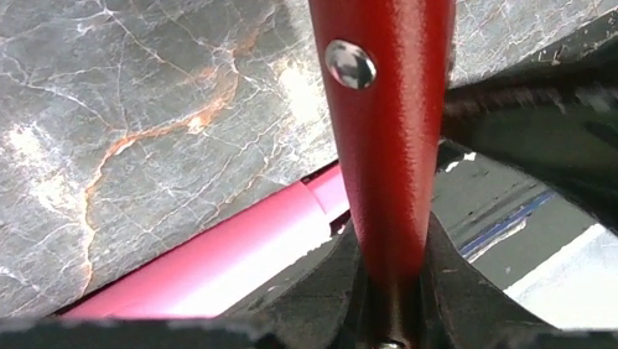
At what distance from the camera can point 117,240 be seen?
210 millimetres

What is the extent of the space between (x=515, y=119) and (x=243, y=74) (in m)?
0.121

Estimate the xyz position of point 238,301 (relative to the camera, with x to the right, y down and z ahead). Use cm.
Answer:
(-2.9, 5.5, 24.5)

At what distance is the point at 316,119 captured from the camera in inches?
8.65

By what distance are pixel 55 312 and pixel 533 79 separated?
0.192m

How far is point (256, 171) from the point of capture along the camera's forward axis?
0.220 meters

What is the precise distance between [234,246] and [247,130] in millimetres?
47

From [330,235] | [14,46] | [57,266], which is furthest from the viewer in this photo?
[330,235]

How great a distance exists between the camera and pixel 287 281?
252mm

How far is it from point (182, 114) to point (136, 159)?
0.022 m

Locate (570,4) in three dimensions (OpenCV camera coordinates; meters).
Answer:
(0.129, -0.085, 0.245)

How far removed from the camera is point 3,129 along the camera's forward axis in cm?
17.9

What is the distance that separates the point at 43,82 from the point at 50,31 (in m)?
0.016

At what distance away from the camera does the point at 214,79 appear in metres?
0.196

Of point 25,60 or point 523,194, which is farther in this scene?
point 523,194

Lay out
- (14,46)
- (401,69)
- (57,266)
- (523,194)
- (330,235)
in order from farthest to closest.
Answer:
(523,194), (330,235), (57,266), (14,46), (401,69)

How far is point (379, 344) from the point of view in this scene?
11.4 centimetres

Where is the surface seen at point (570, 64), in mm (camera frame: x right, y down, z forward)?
(44, -19, 85)

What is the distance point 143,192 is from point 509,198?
192 mm

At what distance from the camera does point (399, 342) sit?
11.3 centimetres

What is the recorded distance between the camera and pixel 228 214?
0.224 metres

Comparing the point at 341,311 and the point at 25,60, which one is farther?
the point at 25,60
